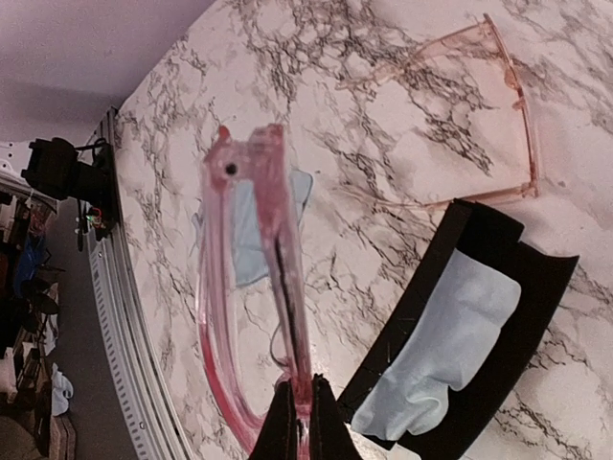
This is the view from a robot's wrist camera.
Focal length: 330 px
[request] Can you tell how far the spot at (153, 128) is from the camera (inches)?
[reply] About 18.5 inches.
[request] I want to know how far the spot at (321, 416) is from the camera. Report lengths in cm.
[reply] About 7.2 centimetres.
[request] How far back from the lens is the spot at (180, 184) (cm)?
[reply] About 39.1 centimetres.
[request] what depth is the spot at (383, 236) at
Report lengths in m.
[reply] About 0.243 metres.
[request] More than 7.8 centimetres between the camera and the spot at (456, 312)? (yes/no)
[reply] Yes.
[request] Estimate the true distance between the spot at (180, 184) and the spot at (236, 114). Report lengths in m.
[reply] About 0.110 metres.
